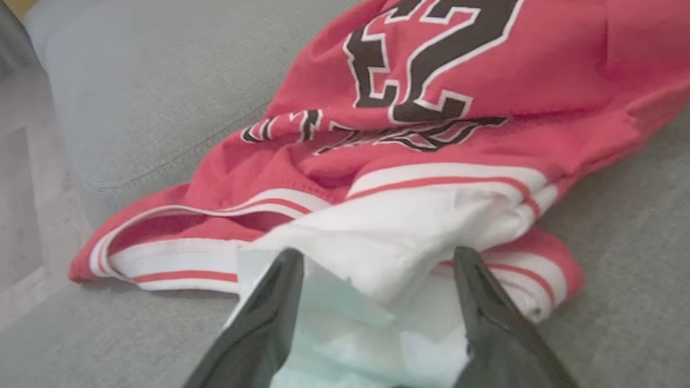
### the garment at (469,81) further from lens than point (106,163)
no

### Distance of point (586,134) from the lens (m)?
0.138

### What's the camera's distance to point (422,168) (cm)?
12.5

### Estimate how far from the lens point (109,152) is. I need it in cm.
41.1

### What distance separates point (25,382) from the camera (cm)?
16.7

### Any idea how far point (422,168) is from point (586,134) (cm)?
6.9

